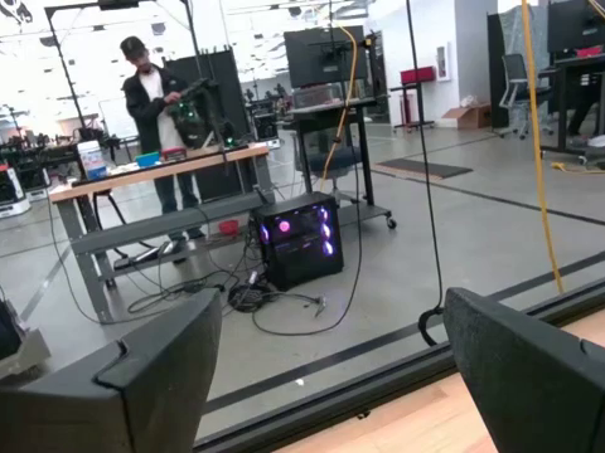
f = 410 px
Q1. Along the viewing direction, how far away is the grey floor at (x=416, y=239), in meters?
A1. 2.39 m

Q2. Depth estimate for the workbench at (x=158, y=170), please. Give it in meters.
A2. 1.60 m

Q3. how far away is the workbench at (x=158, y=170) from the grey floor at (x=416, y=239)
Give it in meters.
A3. 1.49 m

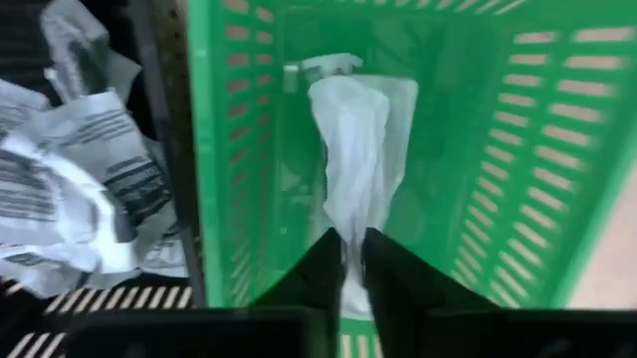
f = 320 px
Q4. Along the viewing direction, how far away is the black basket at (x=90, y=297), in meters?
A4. 0.15 m

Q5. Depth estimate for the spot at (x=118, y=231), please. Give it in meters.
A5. 0.10 m

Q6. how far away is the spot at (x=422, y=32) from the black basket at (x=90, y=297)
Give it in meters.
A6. 0.19 m

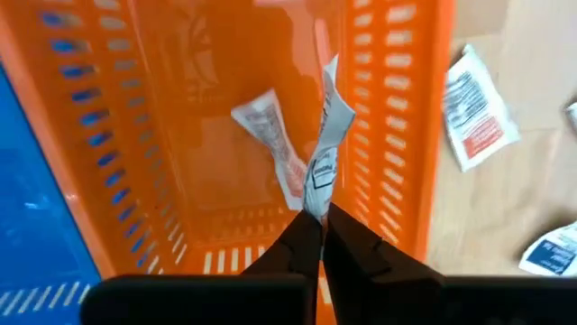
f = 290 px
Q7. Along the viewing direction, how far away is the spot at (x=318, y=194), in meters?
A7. 0.09 m

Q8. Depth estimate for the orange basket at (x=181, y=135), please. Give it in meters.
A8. 0.14 m

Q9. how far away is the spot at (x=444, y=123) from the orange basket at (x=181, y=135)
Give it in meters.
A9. 0.13 m

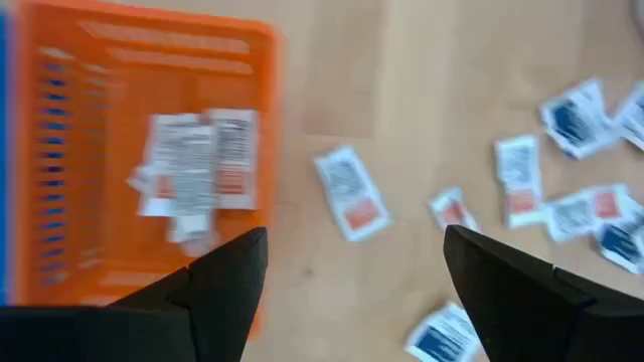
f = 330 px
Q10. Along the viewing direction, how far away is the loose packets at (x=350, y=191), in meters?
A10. 0.22 m

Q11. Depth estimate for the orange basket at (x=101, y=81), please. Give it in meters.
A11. 0.19 m

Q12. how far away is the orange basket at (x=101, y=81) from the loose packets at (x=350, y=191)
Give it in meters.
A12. 0.16 m

